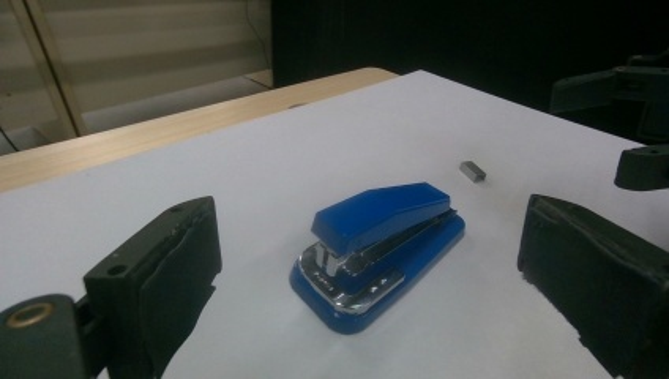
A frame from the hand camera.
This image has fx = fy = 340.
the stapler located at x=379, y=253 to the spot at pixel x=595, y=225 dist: 0.136 metres
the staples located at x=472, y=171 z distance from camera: 0.327 metres
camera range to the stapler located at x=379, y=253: 0.204 metres
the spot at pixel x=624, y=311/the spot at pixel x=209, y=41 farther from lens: the spot at pixel x=209, y=41
